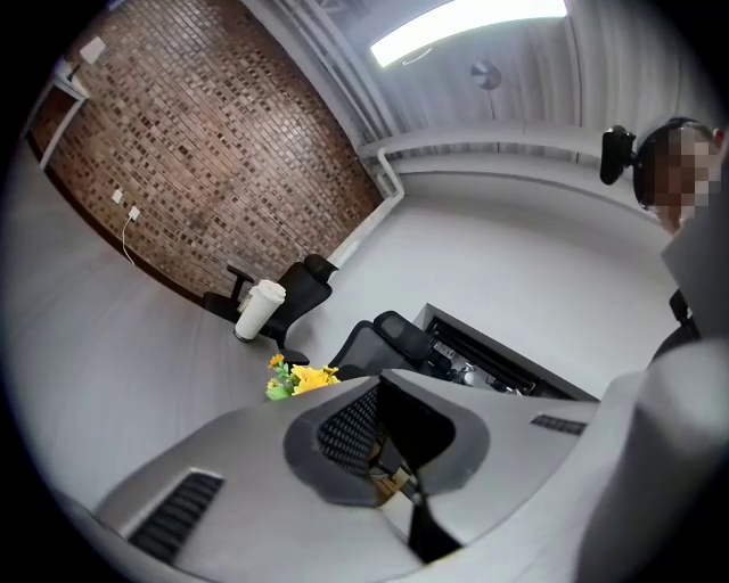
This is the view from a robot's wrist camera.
Along the camera's viewing axis, the cup at (259, 311) is 42.9 centimeters out.
Along the camera's viewing axis, pixel (297, 254) is 178.1 centimeters out.
Along the camera's viewing axis, pixel (501, 257) is 113.5 centimeters out.
